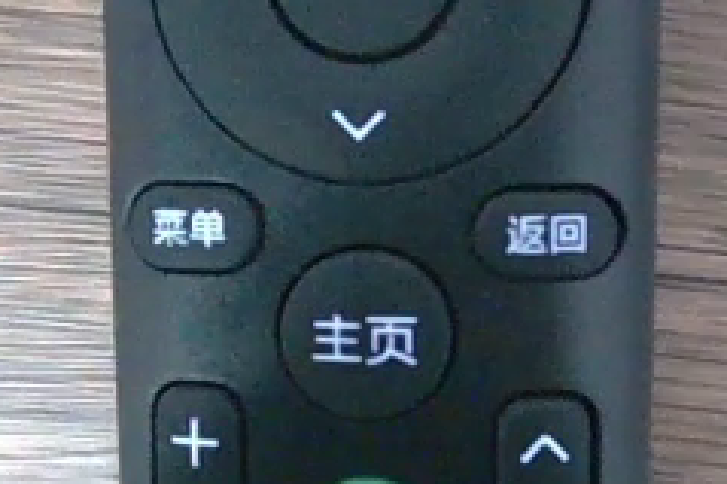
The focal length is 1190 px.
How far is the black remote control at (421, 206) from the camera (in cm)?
8.0
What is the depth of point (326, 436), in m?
0.078
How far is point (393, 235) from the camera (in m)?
0.077
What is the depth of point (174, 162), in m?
0.079
